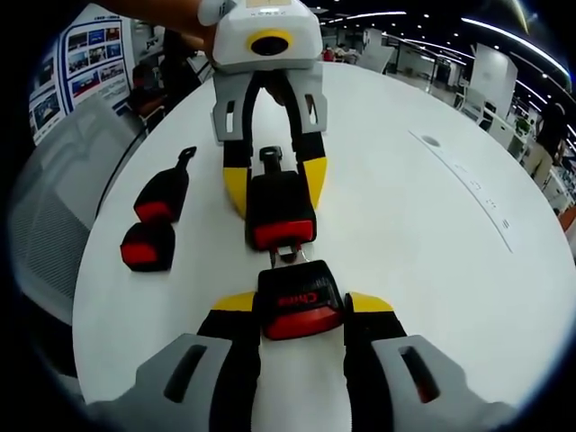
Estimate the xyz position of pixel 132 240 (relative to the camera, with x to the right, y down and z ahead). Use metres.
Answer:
(-0.137, 0.024, 0.118)

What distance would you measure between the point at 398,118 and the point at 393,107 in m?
0.09

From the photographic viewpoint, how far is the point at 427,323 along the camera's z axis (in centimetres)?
9.8

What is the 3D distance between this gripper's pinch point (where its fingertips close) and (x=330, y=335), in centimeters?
3.5

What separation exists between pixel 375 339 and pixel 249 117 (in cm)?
16.8

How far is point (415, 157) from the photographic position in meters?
0.24

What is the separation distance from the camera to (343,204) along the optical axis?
0.586 ft

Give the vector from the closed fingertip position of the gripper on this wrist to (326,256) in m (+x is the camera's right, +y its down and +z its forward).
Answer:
(0.021, -0.027, 0.018)

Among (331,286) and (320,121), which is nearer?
(331,286)

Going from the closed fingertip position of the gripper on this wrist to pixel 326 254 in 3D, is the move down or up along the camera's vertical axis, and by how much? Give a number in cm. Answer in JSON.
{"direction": "up", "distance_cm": 2.9}

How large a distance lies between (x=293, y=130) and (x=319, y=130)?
0.070 ft

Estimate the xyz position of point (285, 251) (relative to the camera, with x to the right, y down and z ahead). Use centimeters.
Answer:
(-0.6, 2.9, 13.9)

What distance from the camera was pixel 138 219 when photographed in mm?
173

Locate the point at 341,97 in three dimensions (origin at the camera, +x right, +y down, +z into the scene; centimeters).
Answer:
(12.7, -30.4, 43.1)

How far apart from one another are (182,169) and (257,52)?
0.15 m

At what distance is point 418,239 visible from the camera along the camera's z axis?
14.8 centimetres

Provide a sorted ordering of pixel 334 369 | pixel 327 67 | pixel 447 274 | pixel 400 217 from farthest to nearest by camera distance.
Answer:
pixel 327 67, pixel 400 217, pixel 447 274, pixel 334 369

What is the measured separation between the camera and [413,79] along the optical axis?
3.84 meters

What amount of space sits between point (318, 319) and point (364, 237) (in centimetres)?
8.5

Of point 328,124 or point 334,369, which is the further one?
point 328,124

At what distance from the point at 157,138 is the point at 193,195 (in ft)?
0.93

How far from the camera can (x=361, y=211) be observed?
0.17m

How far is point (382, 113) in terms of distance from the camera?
359 mm

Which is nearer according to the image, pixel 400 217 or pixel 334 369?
pixel 334 369

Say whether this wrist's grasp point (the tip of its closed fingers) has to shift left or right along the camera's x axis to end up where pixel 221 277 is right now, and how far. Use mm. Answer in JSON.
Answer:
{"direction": "left", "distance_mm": 59}

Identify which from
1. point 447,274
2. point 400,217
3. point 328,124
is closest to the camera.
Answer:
point 447,274

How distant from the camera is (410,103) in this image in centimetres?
47.4
